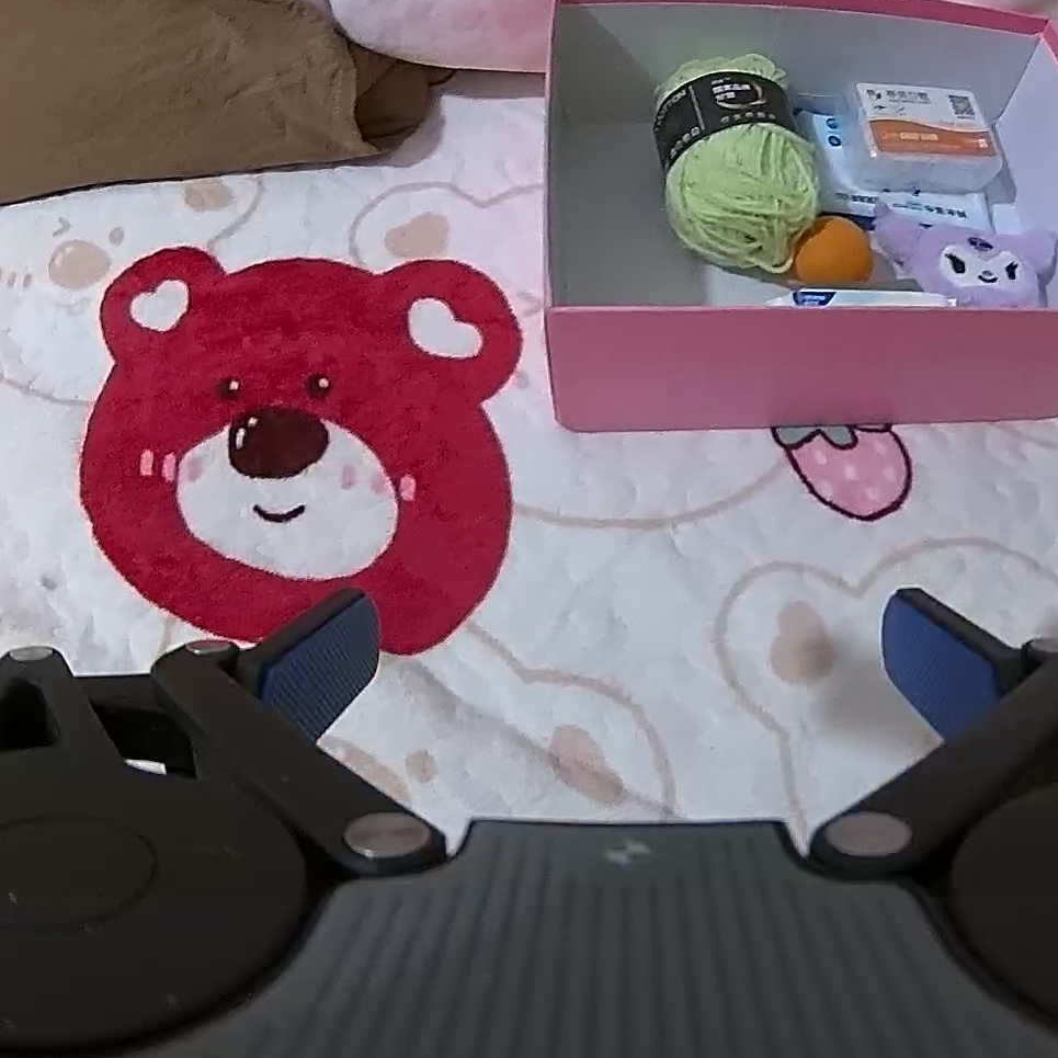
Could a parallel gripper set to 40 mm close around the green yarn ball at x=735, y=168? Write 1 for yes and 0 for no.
0
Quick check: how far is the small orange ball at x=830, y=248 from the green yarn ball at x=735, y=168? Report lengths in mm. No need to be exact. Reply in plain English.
The vector from the small orange ball at x=830, y=248 to the green yarn ball at x=735, y=168 has a length of 61 mm.
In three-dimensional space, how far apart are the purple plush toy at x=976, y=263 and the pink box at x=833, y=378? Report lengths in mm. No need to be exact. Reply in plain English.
The actual distance between the purple plush toy and the pink box is close to 119 mm.
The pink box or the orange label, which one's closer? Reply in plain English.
Weighing the orange label against the pink box for camera distance, the nearer is the pink box.
